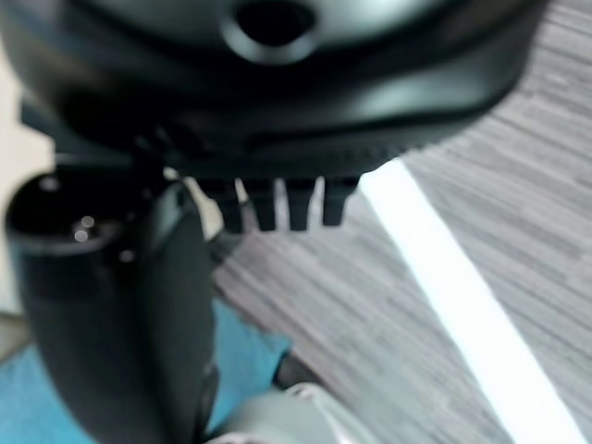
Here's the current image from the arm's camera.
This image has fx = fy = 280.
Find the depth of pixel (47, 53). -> Approximately 44mm.
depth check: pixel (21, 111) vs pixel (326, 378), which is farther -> I'd go with pixel (326, 378).
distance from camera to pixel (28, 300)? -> The camera is 65mm from pixel (28, 300).
